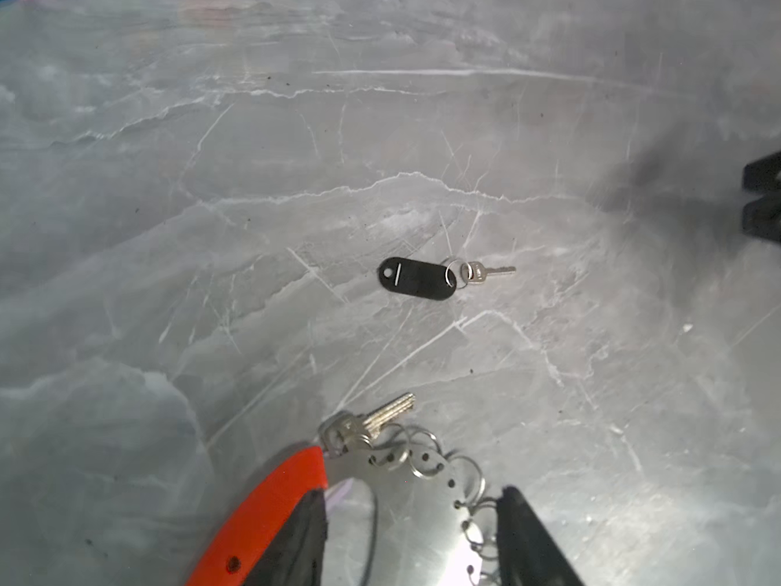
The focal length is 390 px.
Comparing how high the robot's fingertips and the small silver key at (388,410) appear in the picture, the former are lower.
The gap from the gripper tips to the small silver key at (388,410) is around 124 mm.
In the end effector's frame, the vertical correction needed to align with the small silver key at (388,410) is 66 mm down.
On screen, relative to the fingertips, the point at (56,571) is lower.
